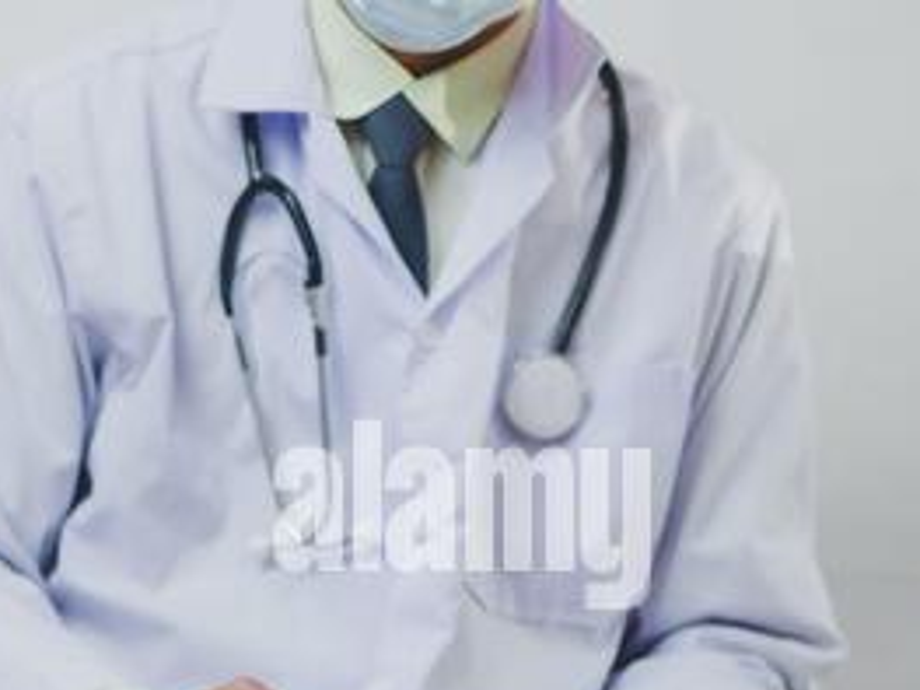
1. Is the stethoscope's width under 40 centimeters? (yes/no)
yes
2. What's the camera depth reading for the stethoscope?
165 centimeters
